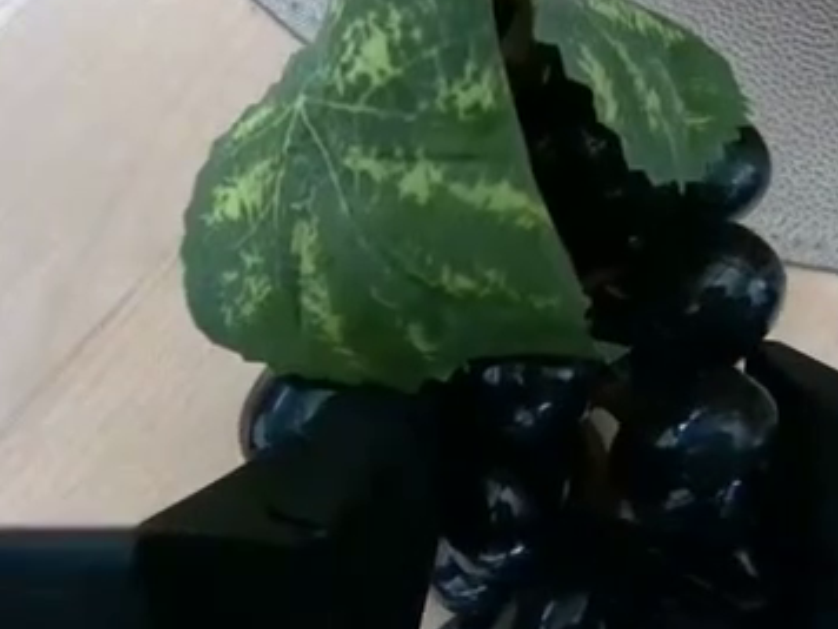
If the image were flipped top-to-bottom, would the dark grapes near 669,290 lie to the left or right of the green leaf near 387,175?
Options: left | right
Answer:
right
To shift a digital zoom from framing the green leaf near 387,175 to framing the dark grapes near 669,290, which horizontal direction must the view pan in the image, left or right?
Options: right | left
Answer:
right
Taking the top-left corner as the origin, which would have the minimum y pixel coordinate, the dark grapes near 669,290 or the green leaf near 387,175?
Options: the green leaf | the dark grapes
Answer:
the green leaf
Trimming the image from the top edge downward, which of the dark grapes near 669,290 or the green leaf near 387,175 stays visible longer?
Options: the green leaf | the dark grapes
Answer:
the dark grapes
